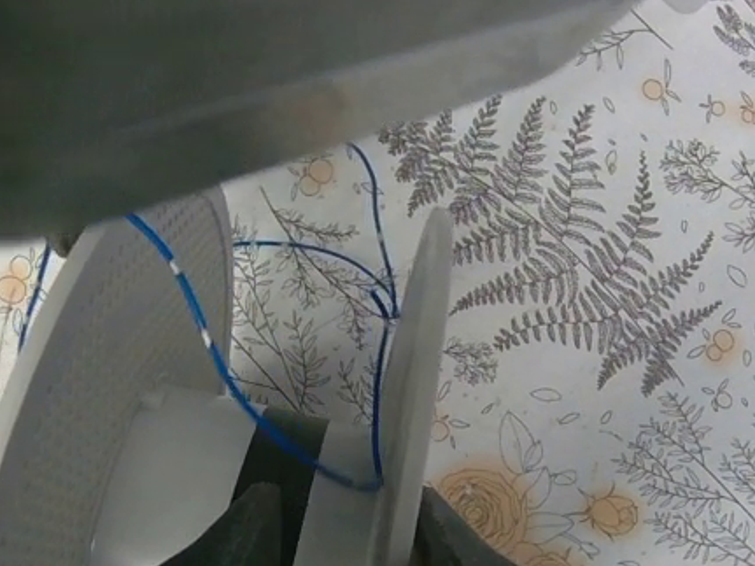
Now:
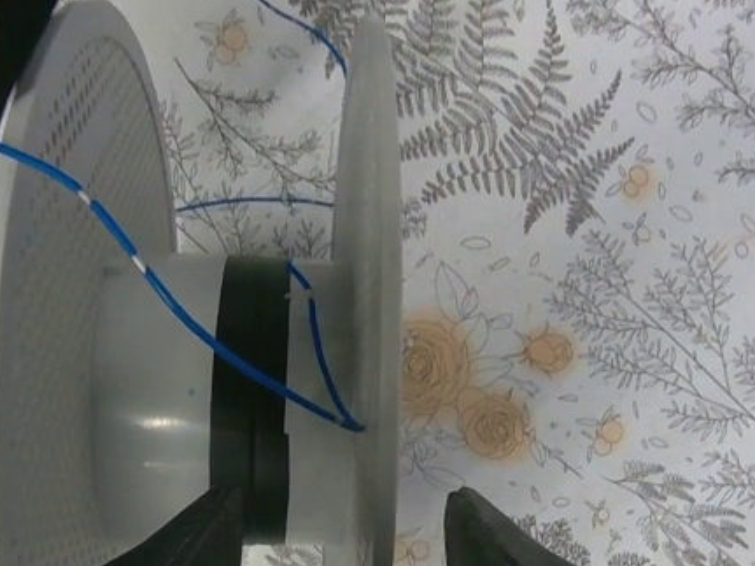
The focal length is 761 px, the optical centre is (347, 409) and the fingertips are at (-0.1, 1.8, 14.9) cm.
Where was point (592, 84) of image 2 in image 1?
[682, 244]
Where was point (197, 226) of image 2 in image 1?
[262, 351]
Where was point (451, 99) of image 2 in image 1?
[533, 246]
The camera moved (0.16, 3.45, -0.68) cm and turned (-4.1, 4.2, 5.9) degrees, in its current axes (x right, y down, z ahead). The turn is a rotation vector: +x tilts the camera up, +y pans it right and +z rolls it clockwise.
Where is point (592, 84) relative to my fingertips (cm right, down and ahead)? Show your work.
In image 1: (682, 244)
Lens distortion: small
Without the rotation = (682, 244) rotated by (4.1, -4.2, -5.9) degrees = (602, 161)
Disparity in y = 161 - 84 = 77 px
Pixels from centre = 161 - 409 = -248 px
Depth = (focal length * move down - pixels from centre * move ahead) / disparity = (761 * 3.45 - (-248) * (-0.68)) / 77 = (2625.45 - 168.64) / 77 = 2456.81 / 77 = 31.9 cm
Right of the camera ~ 10.4 cm
Down from the camera ~ -13.8 cm
From the fingertips = (right, down, depth) - fingertips = (10.4, -13.8, 31.9) - (-0.1, 1.8, 14.9) = (10.5, -15.6, 17.0) cm
Is that point where the fingertips would close? no
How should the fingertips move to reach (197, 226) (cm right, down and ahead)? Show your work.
In image 1: (262, 351)
Lens distortion: small
Without the rotation = (262, 351) rotated by (4.1, -4.2, -5.9) degrees = (196, 307)
Disparity in y = 307 - 226 = 81 px
Pixels from centre = 307 - 409 = -102 px
Depth = (focal length * move down - pixels from centre * move ahead) / disparity = (761 * 3.45 - (-102) * (-0.68)) / 81 = (2625.45 - 69.36) / 81 = 2556.09 / 81 = 31.6 cm
Right of the camera = (x - centre x) * depth / focal length = (197 - 347) * 31.6 / 761 = -6.2 cm
Down from the camera = (y - centre y) * depth / focal length = (226 - 409) * 31.6 / 761 = -7.6 cm
From the fingertips = (right, down, depth) - fingertips = (-6.2, -7.6, 31.6) - (-0.1, 1.8, 14.9) = (-6.1, -9.4, 16.7) cm
Is that point where the fingertips would close? no
